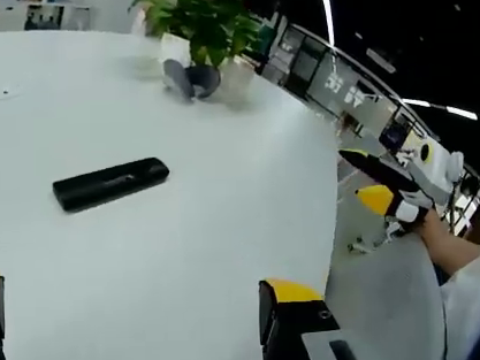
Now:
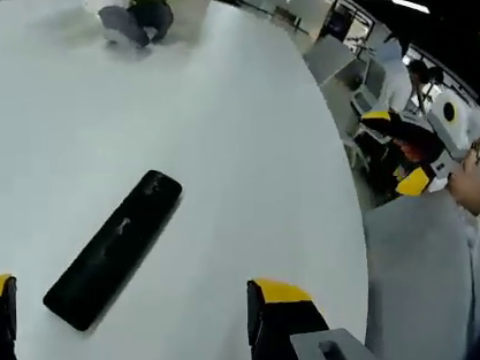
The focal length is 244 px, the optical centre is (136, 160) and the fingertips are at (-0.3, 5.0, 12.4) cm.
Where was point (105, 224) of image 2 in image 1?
[110, 168]
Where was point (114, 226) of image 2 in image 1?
[119, 173]
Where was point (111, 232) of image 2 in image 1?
[115, 176]
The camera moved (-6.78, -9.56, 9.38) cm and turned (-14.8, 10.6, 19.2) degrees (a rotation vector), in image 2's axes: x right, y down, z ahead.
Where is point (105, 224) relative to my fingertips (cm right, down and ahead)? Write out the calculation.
Match in image 1: (110, 168)
Lens distortion: small
Corrected for the turn = (110, 168) rotated by (14.8, -10.6, -19.2) degrees = (56, 121)
Parallax in y = 121 - 224 = -103 px
Pixels from centre = 121 - 160 = -39 px
Depth = (focal length × move down - pixels from centre × move ahead) / parallax = (244 × (-9.56) - (-39) × 9.38) / (-103) = (-2332.64 - (-365.82)) / (-103) = -1966.82 / (-103) = 19.1 cm
Right of the camera = (x - centre x) × depth / focal length = (105 - 136) × 19.1 / 244 = -2.4 cm
Down from the camera = (y - centre y) × depth / focal length = (224 - 160) × 19.1 / 244 = 5.0 cm
From the fingertips = (right, down, depth) - fingertips = (-2.4, 5.0, 19.1) - (-0.3, 5.0, 12.4) = (-2.1, 0.0, 6.7) cm
Is that point where the fingertips would close? no
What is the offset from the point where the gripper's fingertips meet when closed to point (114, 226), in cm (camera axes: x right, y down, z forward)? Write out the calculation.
Match in image 1: (119, 173)
Lens distortion: small
Corrected for the turn = (119, 173) rotated by (14.8, -10.6, -19.2) degrees = (67, 123)
Parallax in y = 123 - 226 = -103 px
Pixels from centre = 123 - 160 = -37 px
Depth = (focal length × move down - pixels from centre × move ahead) / parallax = (244 × (-9.56) - (-37) × 9.38) / (-103) = (-2332.64 - (-347.06)) / (-103) = -1985.58 / (-103) = 19.3 cm
Right of the camera = (x - centre x) × depth / focal length = (114 - 136) × 19.3 / 244 = -1.7 cm
Down from the camera = (y - centre y) × depth / focal length = (226 - 160) × 19.3 / 244 = 5.2 cm
From the fingertips = (right, down, depth) - fingertips = (-1.7, 5.2, 19.3) - (-0.3, 5.0, 12.4) = (-1.4, 0.2, 6.9) cm
Is that point where the fingertips would close? no
